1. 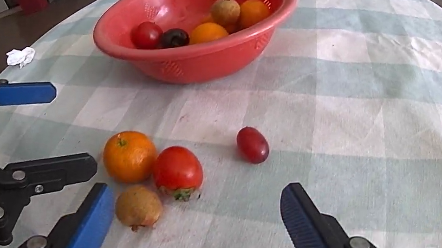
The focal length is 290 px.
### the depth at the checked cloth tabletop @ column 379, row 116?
18.0cm

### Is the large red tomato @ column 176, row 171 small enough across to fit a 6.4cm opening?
Yes

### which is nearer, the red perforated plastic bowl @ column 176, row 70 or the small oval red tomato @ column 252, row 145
The small oval red tomato

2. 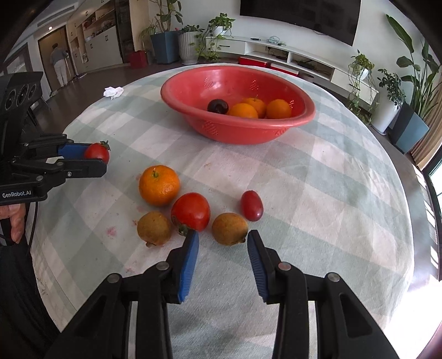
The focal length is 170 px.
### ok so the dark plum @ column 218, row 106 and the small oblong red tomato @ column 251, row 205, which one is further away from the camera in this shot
The dark plum

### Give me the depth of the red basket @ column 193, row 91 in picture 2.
22.4cm

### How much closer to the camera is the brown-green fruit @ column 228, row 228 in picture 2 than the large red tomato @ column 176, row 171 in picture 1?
4.3cm

